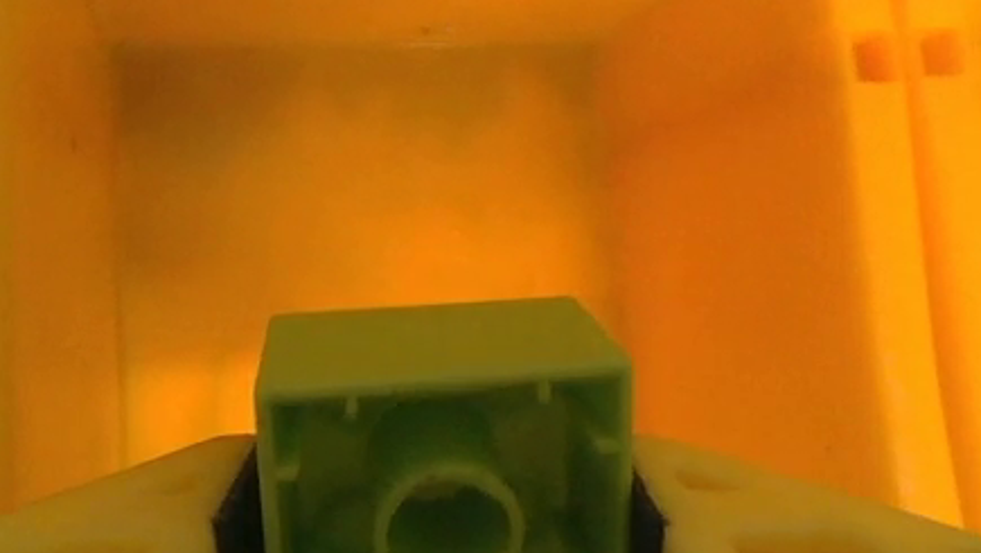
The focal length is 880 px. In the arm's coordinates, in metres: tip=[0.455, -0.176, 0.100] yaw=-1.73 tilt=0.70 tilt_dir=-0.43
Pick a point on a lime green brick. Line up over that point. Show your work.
Lime green brick: pixel (445, 495)
Going straight down, the gripper lands at: (439, 476)
Gap right in the picture ≈ -0.002 m
Gap up in the picture ≈ 0.001 m
Picture right, in the arm's axes = (cos(yaw), sin(yaw)) = (cos(-1.73), sin(-1.73)) = (-0.159, -0.987)
Picture up, in the arm's axes = (-sin(yaw), cos(yaw)) = (0.987, -0.159)
Move = gap right × picture right + gap up × picture up = -0.002 × (-0.159, -0.987) + 0.001 × (0.987, -0.159) = (0.001, 0.002) m
Target = tip + move = (0.455, -0.176) + (0.001, 0.002) = (0.456, -0.174) m
Distance to move = √(0.001² + 0.002²) = 0.002 m
Lined up before the move (within 0.02 m)? 0.002 < 0.02, so yes
